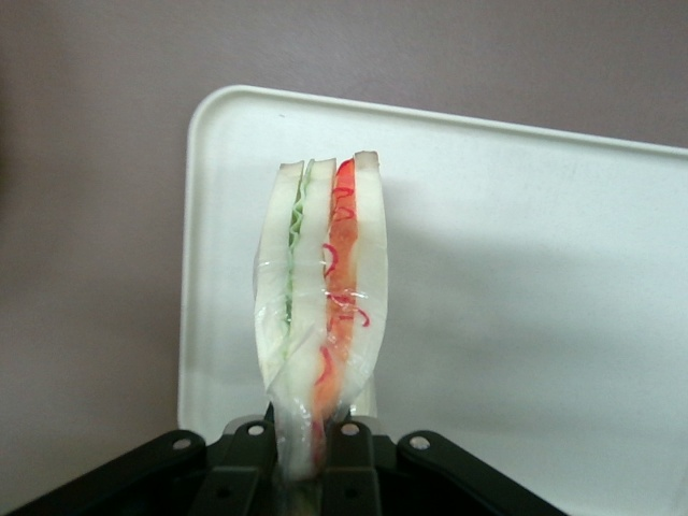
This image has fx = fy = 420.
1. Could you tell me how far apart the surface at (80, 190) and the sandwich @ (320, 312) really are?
About 24 cm
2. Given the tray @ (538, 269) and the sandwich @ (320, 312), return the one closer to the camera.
The sandwich
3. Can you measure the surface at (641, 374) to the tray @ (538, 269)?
About 10 cm
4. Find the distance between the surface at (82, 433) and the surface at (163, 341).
About 12 cm
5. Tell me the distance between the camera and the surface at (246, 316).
About 29 cm
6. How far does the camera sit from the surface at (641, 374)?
About 27 cm
